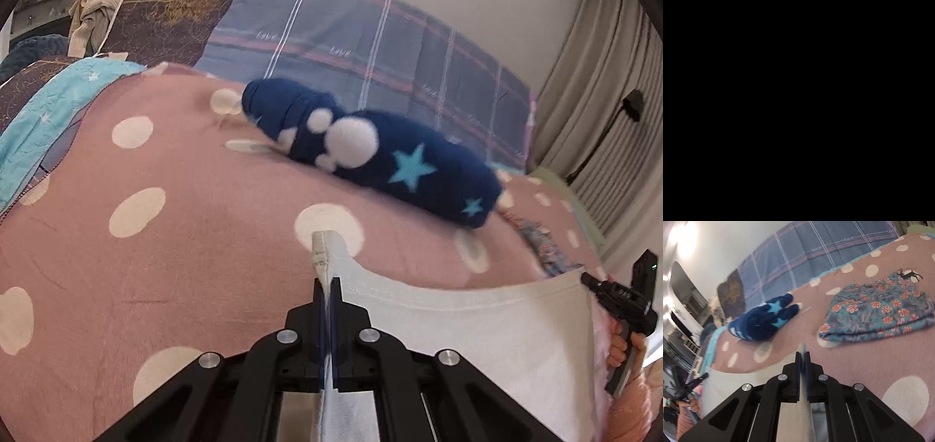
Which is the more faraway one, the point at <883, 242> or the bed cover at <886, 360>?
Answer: The point at <883, 242>.
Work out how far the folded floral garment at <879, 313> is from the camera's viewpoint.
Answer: 15.1 centimetres.
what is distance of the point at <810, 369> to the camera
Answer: 9.3 centimetres.
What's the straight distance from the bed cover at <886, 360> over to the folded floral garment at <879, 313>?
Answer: 7.6 centimetres.
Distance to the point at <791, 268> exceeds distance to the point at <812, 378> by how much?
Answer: 66.4 centimetres.
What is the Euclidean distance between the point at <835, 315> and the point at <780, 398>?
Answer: 16.9 centimetres.
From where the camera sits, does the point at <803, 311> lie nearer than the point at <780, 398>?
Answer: No.
